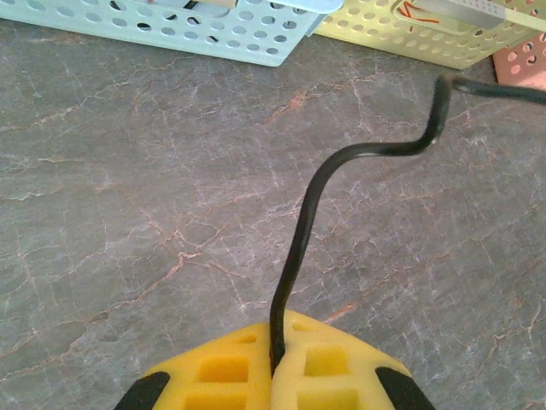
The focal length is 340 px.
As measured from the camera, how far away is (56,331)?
0.189 m

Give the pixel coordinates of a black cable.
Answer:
(307, 213)

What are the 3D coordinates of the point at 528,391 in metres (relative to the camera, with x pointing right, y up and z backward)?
(0.238, -0.170, -0.305)

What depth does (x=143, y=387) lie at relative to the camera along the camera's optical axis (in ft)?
0.195

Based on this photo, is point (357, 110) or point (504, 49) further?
point (504, 49)

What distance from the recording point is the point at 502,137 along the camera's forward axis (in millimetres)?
357

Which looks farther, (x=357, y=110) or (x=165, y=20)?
(x=357, y=110)

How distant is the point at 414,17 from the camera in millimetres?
263

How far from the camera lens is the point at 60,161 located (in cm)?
20.5

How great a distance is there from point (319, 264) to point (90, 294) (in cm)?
15.5

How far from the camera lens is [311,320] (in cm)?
8.1

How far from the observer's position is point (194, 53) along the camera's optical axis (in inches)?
9.81

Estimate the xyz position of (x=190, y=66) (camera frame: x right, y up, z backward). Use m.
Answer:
(-0.058, 0.103, -0.246)

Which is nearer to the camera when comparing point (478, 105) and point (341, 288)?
point (341, 288)

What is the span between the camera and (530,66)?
0.333m

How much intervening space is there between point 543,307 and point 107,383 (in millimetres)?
393

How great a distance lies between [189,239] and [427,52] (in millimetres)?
279

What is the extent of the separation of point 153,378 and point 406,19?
0.302 metres
